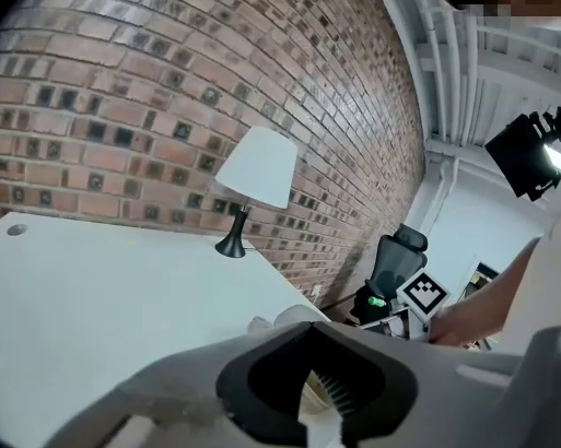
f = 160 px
[request] Which is the more distant of pixel column 289, row 294 and the office chair at column 399, row 256?
[reply] Looks like the office chair at column 399, row 256.
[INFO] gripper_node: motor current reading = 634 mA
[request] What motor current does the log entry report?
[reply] The log entry reports a motor current of 634 mA.
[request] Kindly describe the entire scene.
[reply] A white tabletop carrying a lamp with a pale shade and a dark base stands against a wall of reddish brick. Part of a gripper is visible along the lower edge, while a dark office chair, a person's arm and a square black-and-white marker appear towards the right. A white ceiling with exposed pipes and a lit black fixture can be seen in the upper right.
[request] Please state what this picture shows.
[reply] The picture shows a wrist or gripper camera's view of a white table with a lamp on it, set beside a brick wall.
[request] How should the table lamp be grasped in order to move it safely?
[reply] Firmly by its dark base or stem.
